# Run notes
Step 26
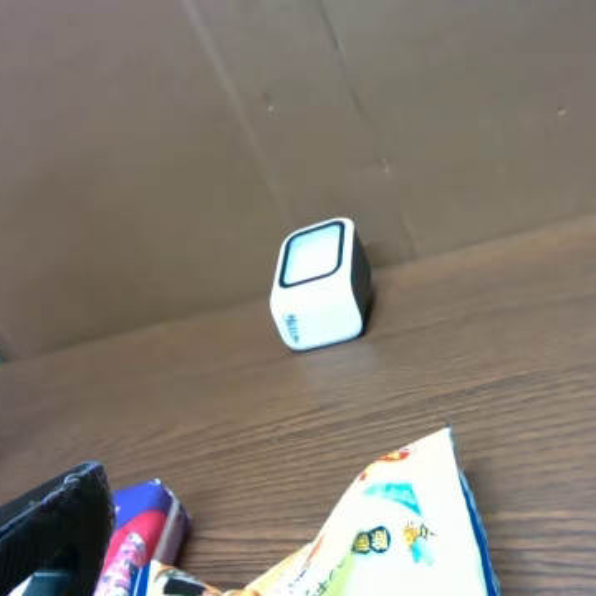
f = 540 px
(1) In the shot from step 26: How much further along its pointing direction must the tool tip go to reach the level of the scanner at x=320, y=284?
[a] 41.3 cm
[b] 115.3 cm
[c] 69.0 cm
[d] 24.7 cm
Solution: a
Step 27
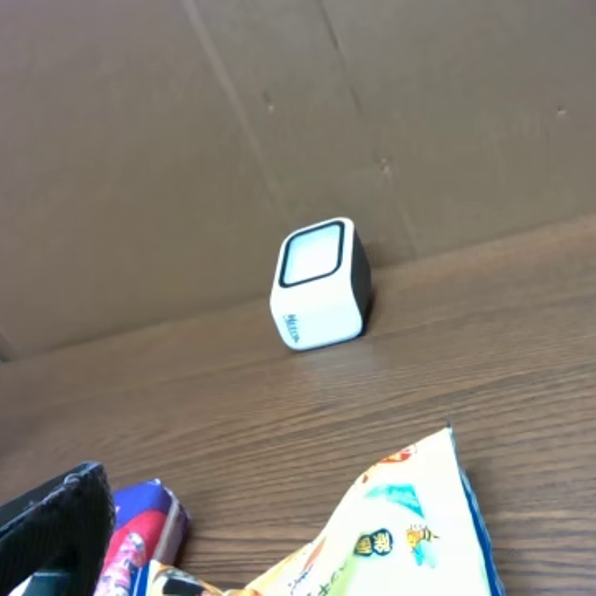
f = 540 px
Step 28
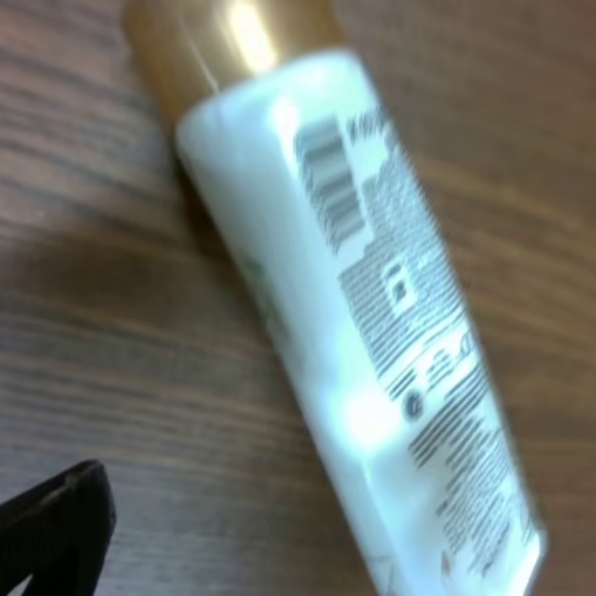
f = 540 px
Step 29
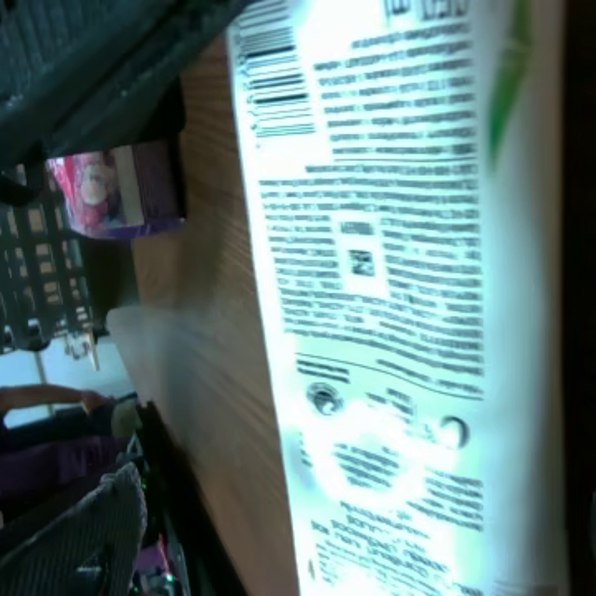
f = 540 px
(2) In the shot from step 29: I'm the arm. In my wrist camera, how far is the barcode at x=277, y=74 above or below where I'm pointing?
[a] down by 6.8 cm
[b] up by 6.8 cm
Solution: b
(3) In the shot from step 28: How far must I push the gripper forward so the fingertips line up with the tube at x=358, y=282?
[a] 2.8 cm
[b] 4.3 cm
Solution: b
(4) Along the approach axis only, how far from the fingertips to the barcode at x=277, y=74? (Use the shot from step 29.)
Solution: 1.7 cm
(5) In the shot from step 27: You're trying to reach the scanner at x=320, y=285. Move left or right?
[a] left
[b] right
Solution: a
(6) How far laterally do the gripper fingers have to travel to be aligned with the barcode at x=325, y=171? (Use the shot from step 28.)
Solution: left by 1.0 cm
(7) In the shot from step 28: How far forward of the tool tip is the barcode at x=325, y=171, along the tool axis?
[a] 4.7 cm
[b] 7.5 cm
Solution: a
